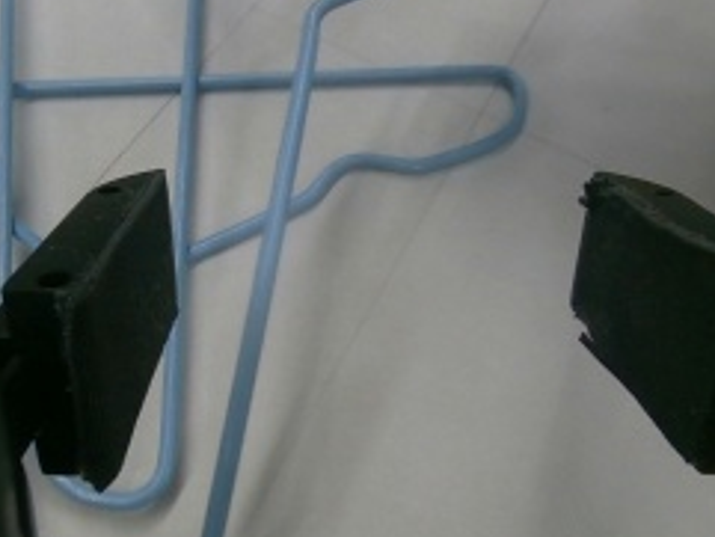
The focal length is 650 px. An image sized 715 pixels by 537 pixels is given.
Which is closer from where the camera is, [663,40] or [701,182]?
[701,182]

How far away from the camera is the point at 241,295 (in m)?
0.182

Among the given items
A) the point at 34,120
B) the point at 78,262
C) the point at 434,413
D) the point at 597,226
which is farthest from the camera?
the point at 34,120

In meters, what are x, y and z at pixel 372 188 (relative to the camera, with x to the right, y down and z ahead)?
(0.004, -0.025, 0.203)

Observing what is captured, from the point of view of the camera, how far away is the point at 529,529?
16.1cm

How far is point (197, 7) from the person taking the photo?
0.232 meters

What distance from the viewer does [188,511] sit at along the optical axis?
6.05 inches

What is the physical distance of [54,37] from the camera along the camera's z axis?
21.9 cm

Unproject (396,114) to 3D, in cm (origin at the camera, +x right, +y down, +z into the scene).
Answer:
(1.3, -5.2, 21.8)

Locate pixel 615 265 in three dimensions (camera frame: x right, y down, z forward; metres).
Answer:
(0.041, 0.000, 0.104)

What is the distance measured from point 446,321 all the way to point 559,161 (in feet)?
0.237

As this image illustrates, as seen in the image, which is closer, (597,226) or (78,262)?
(78,262)

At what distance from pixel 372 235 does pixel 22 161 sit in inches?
4.34

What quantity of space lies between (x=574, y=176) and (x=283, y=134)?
0.096m

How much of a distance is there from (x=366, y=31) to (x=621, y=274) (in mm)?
164

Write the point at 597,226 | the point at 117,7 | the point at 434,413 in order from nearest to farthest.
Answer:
the point at 597,226
the point at 434,413
the point at 117,7

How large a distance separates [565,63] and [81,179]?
0.564 feet

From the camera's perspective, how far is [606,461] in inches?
6.71

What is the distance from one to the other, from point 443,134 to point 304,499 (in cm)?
12.4

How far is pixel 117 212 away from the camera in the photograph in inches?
3.69

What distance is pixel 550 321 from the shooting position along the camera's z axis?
0.616 feet

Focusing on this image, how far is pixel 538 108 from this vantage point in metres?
0.226

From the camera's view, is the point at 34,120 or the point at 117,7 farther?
the point at 117,7
